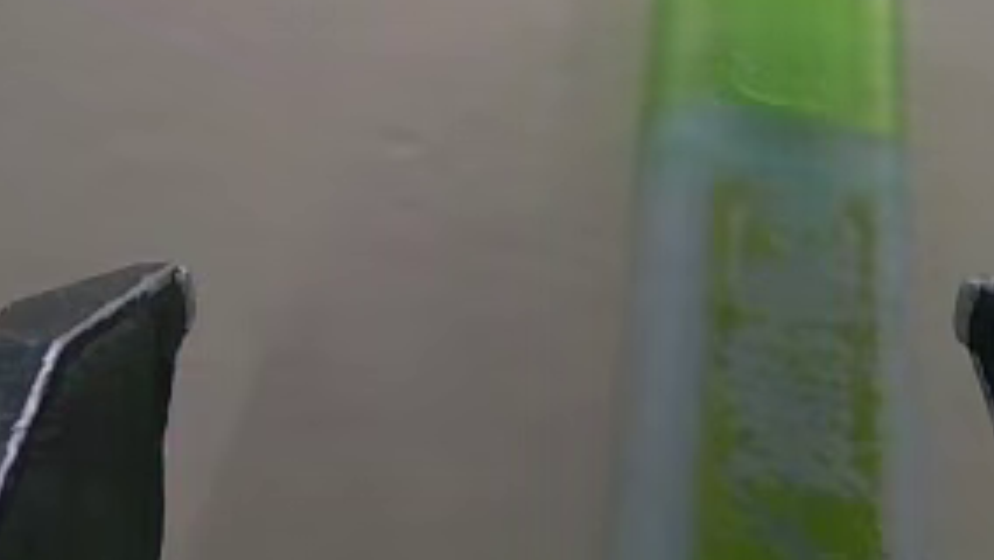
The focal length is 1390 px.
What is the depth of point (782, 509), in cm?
10.6
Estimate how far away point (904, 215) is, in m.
0.121
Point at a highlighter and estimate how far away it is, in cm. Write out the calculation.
Pixel: (771, 442)
Edge pixels: (626, 420), (898, 440)
Apparent span = √((898 - 626)² + (440 - 420)²) = 273 px
Real span ≈ 2.2 cm
Distance from the camera = focal length · real span / apparent span = 1390 · 2.2 / 273 = 11.2 cm
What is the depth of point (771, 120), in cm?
12.3
